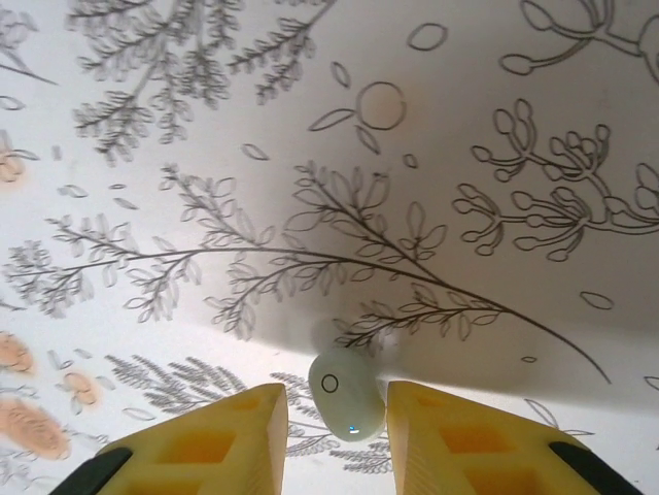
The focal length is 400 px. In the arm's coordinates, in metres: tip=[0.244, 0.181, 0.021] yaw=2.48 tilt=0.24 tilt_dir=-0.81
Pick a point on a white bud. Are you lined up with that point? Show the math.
White bud: at (346, 392)
Going straight down, the gripper lands at: (339, 394)
Error right in the picture ≈ 0.002 m
Error up in the picture ≈ 0.000 m
Picture right, in the arm's axes = (cos(yaw), sin(yaw)) = (cos(2.48), sin(2.48)) = (-0.789, 0.614)
Picture up, in the arm's axes = (-sin(yaw), cos(yaw)) = (-0.614, -0.789)
Move = error right · picture right + error up · picture up = 0.002 · (-0.789, 0.614) + 0.000 · (-0.614, -0.789) = (-0.002, 0.001) m
New position = tip + move = (0.244, 0.181) + (-0.002, 0.001) = (0.242, 0.182) m
Length of the move = √((-0.002)² + 0.001²) = 0.002 m
Lined up (within 0.02 m)? 0.002 < 0.02, so yes
